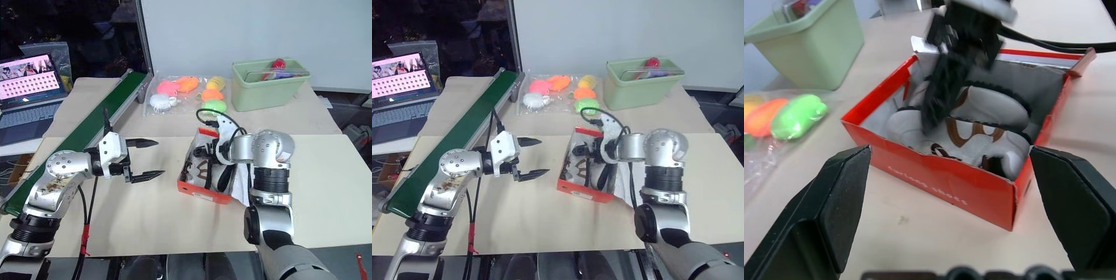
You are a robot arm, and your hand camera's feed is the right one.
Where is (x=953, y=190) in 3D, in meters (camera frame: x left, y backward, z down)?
(-0.021, -0.218, 0.047)

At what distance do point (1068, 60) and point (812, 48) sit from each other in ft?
1.294

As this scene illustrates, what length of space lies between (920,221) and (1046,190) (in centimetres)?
17.1

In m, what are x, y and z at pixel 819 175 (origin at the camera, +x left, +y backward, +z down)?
(0.034, -0.072, 0.011)

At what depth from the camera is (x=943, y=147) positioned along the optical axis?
0.737 feet

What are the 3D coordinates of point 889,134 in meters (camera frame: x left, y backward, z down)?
(0.044, -0.254, -0.006)

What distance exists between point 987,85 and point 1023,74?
0.041 meters

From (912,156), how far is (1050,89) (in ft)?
0.532

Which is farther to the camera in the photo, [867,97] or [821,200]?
[867,97]

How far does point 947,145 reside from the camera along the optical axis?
0.225m

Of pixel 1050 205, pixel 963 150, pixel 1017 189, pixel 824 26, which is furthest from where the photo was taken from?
pixel 824 26

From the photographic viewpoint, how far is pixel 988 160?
0.656 ft

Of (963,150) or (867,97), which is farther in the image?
(867,97)

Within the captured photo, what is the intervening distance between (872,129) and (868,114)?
0.063ft

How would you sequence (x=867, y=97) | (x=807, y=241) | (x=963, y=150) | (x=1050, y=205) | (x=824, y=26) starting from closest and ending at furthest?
(x=807, y=241)
(x=1050, y=205)
(x=963, y=150)
(x=867, y=97)
(x=824, y=26)

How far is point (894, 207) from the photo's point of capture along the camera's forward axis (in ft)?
0.850

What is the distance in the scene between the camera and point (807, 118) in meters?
0.383

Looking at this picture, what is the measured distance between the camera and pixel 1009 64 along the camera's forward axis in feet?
0.842

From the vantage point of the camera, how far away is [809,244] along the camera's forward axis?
60 millimetres

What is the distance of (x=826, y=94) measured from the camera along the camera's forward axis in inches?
18.75

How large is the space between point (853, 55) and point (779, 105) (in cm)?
20.5

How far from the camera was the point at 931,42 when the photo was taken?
202 mm
